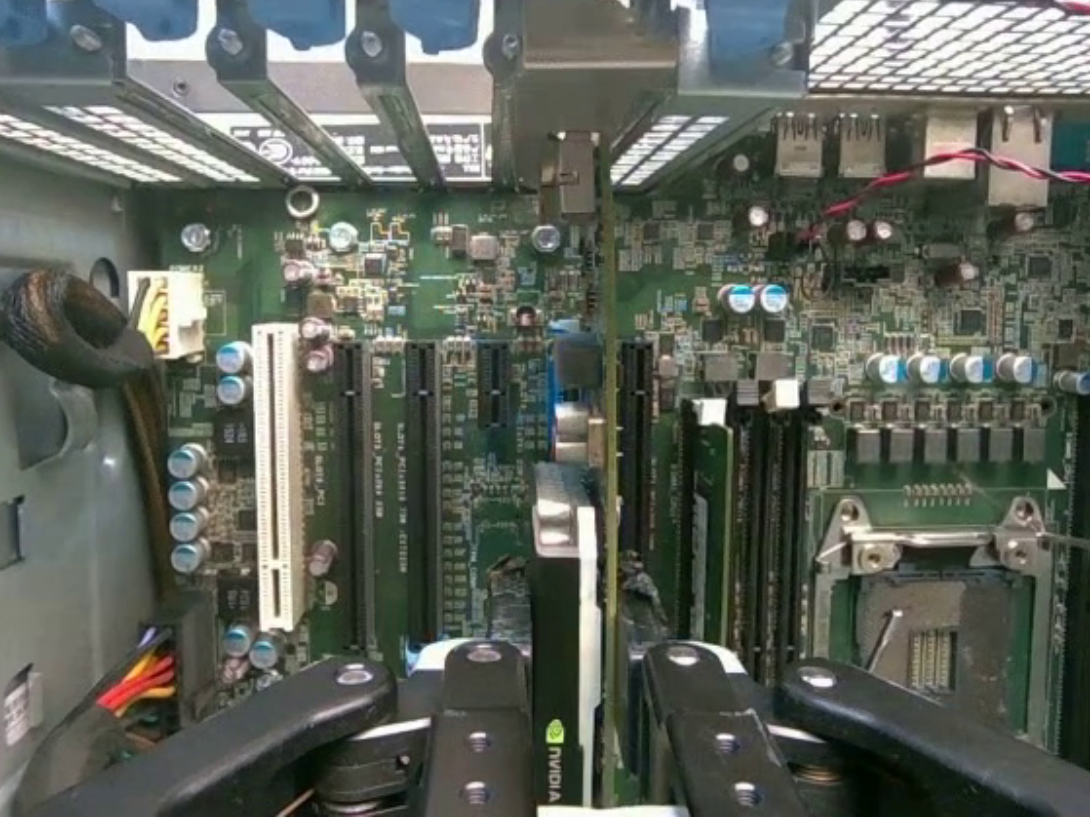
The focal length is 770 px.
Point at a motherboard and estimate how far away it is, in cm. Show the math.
Pixel: (851, 387)
Edge pixels: (170, 401), (1073, 448)
Apparent size = sqrt((1073 - 170)^2 + (448 - 401)^2) = 904 px
Physical size ≈ 27.3 cm
Distance from the camera = focal length * physical size / apparent size = 770 * 27.3 / 904 = 23.3 cm
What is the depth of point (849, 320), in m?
0.23
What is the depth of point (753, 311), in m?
0.23
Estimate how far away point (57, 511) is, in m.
0.18
